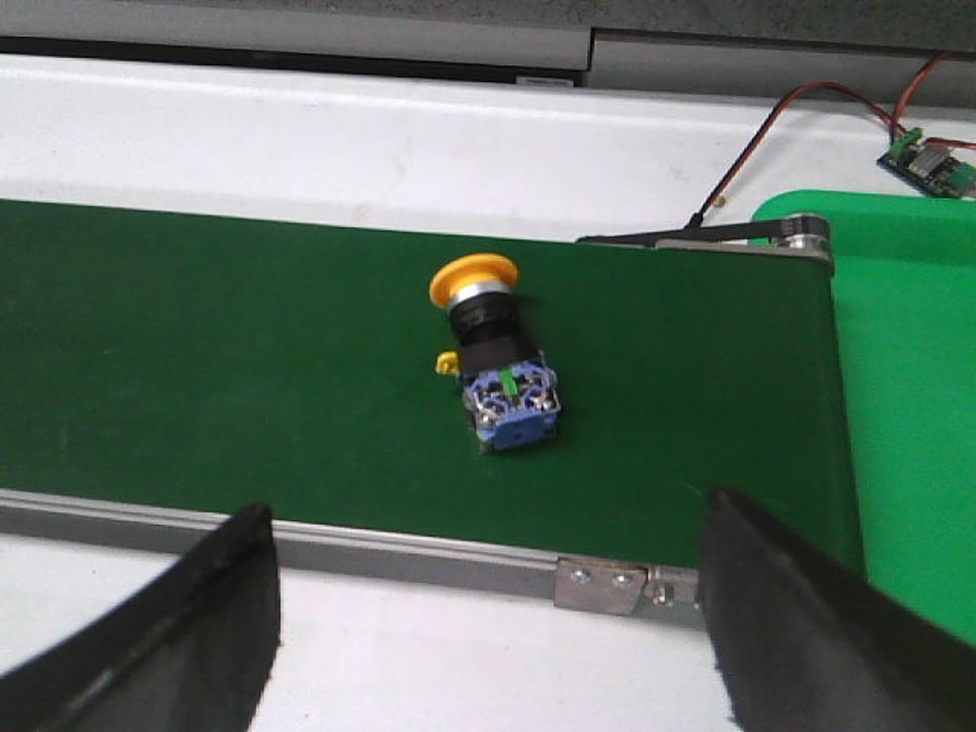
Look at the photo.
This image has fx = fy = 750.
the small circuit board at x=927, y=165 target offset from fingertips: 25.4 cm to the right / 1.6 cm up / 35.6 cm forward
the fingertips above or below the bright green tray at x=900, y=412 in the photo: below
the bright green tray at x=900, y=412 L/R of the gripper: right
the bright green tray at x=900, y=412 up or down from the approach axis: down
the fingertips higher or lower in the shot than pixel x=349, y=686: higher
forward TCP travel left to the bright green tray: 23.9 cm
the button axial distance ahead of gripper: 16.8 cm
